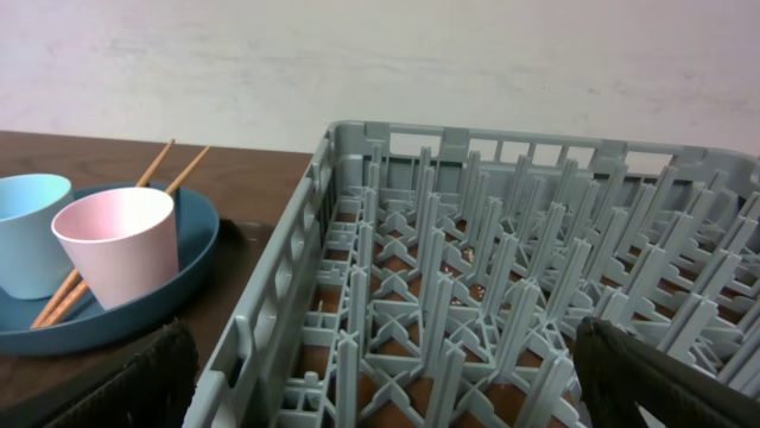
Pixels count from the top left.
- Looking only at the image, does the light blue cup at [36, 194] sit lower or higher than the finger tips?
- The light blue cup at [36, 194] is higher in the image.
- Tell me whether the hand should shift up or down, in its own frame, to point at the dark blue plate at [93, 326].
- Go down.
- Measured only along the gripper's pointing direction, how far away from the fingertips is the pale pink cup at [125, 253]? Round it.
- Still 0.15 metres.
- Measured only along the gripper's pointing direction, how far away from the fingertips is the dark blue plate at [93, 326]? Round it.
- Still 0.12 metres.
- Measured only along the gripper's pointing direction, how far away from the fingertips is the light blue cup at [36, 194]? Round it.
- Still 0.22 metres.
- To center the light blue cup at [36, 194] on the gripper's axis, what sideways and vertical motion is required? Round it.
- It's 0.28 metres left and 0.05 metres down in the gripper's frame.
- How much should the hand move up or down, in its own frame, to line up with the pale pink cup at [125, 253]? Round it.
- The up/down move of the end effector in its own frame that lines it up with the pale pink cup at [125, 253] is 0.06 metres down.
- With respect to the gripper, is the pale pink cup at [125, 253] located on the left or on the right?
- Left.
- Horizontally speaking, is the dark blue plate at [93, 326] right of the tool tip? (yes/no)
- no
